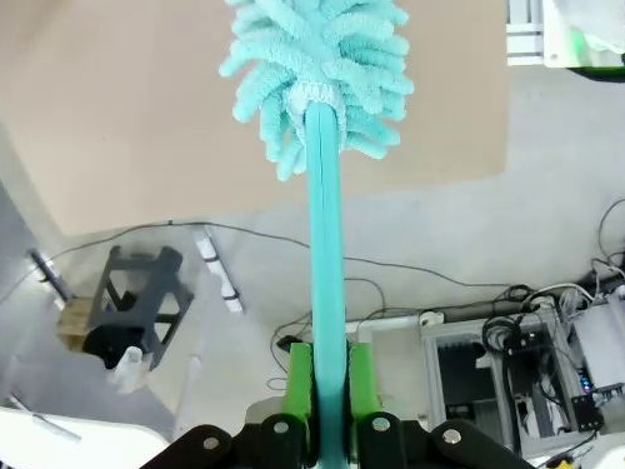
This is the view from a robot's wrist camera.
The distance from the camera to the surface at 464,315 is 6.3ft.
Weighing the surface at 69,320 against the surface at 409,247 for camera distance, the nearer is the surface at 409,247.
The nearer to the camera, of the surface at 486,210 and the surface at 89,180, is the surface at 89,180.
